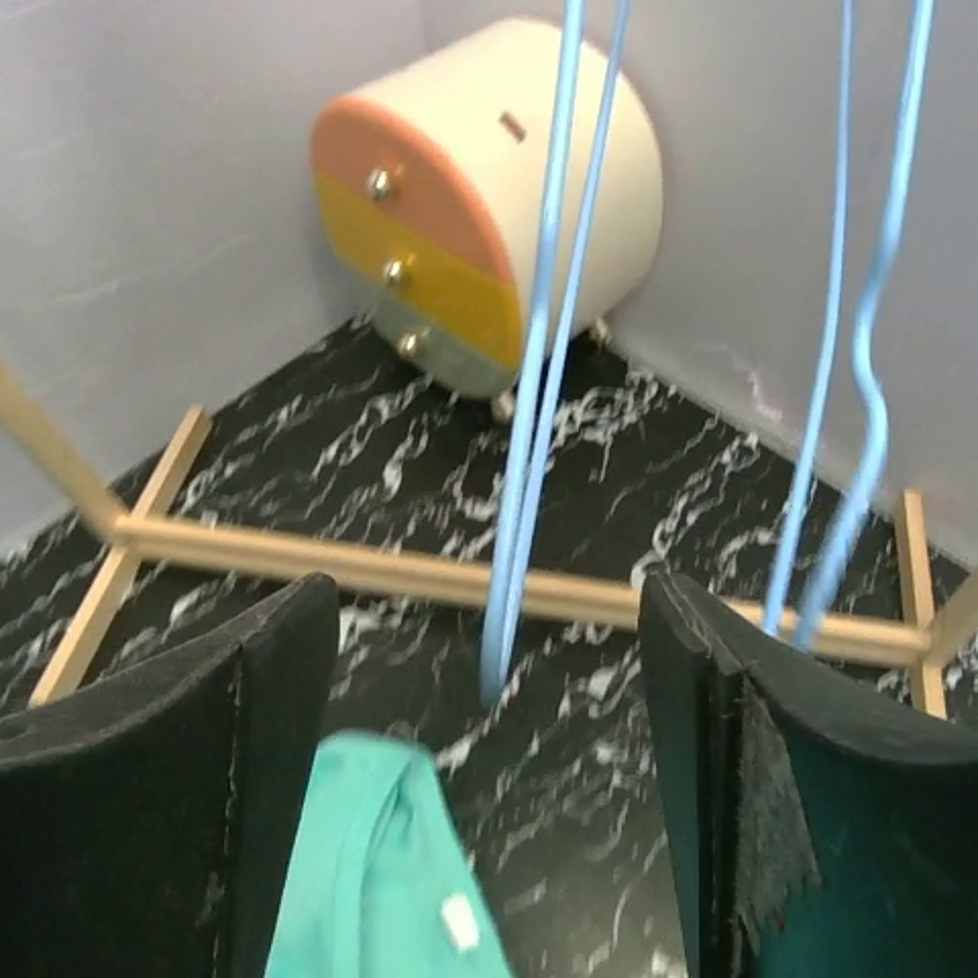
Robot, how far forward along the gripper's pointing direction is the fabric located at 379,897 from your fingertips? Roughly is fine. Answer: 3 centimeters
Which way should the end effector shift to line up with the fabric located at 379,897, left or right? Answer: left
